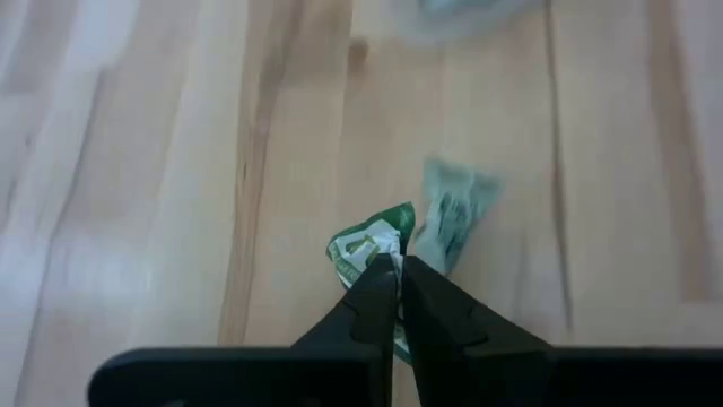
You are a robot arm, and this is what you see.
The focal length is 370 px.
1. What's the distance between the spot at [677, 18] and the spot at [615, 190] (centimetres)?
about 8.9 centimetres
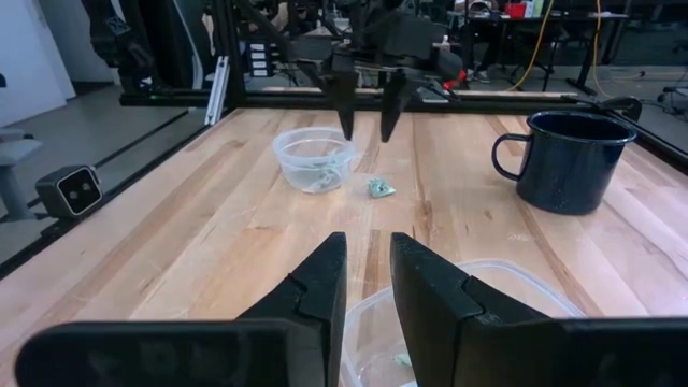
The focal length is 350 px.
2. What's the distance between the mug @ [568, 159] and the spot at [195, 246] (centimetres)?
about 40.0 centimetres
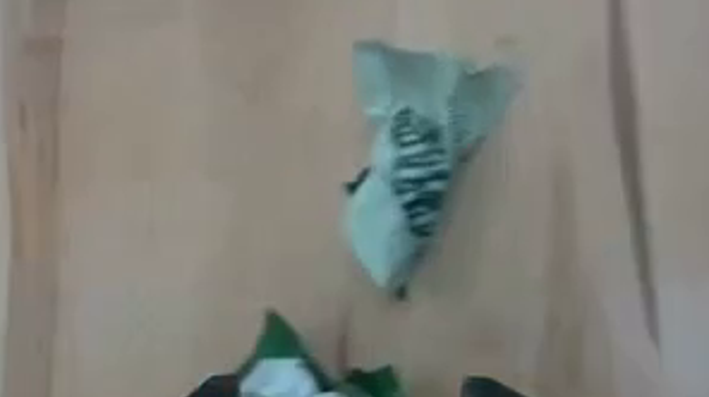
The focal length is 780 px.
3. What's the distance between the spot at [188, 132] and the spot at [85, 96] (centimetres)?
about 3.2 centimetres
